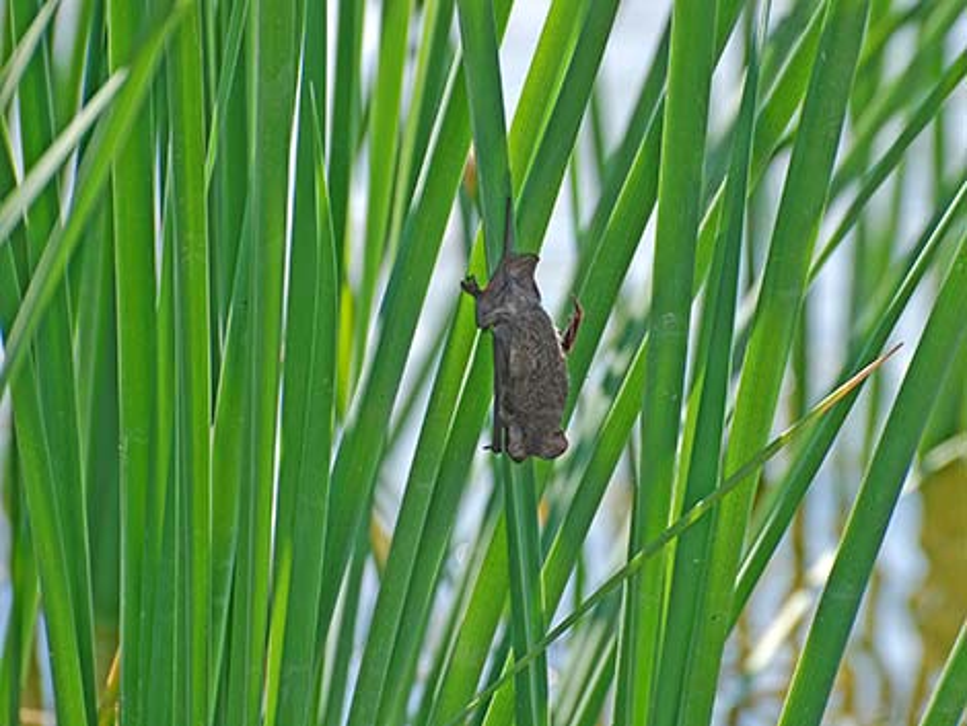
[request] Give your best guess for how wide the bat at (x=523, y=354) is. Say it as you would aloud.
[reply] three centimetres
[request] What would the bat at (x=523, y=354) measure tip to tip? Say it as you would aloud.
[reply] nine centimetres
[request] How far is the bat at (x=523, y=354) from me, looking through this camera? Say it as you would aloud.
[reply] one hundred centimetres
